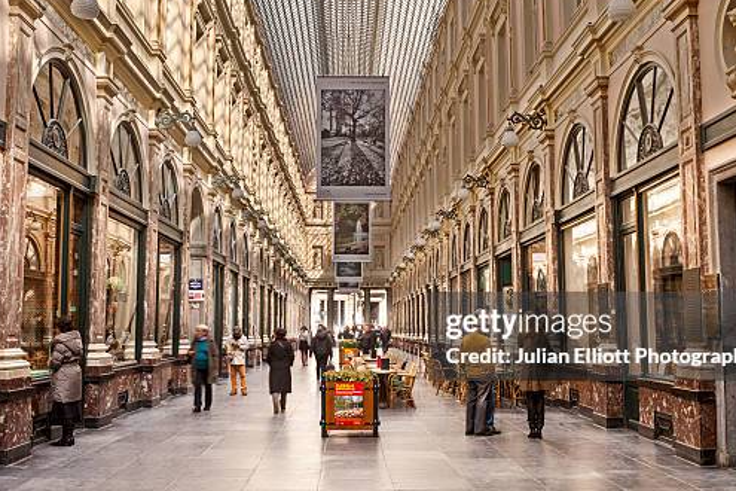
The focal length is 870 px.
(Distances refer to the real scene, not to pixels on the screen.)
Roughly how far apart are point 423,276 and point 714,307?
3209cm

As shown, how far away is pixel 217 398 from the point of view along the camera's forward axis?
18669 millimetres

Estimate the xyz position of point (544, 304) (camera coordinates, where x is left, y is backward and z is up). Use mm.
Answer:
(-3452, -16997, -1146)

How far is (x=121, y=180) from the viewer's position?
1479cm

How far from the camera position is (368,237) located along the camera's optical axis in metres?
39.5

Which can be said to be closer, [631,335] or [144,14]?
[631,335]

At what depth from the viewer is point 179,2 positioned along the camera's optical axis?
19.4m

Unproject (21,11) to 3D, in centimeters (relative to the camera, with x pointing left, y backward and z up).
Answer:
(401, -988, 271)

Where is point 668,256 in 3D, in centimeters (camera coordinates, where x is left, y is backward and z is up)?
(-380, -1105, -14)

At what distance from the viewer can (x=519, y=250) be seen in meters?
19.3

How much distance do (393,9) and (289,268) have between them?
19.0 metres

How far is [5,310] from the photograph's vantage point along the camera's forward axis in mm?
9591

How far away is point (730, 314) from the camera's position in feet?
30.2

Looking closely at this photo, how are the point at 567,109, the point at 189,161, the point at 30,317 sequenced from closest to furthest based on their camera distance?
the point at 30,317, the point at 567,109, the point at 189,161

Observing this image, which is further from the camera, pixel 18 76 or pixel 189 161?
pixel 189 161

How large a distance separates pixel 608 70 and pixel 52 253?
8534 millimetres

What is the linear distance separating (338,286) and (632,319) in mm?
48924

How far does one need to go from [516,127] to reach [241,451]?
11207 mm

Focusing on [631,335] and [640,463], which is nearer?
[640,463]

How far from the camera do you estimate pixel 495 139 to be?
22120 millimetres

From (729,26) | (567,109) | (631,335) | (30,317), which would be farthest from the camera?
(567,109)

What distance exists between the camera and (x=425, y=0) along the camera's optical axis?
118 ft

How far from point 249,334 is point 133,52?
1796cm
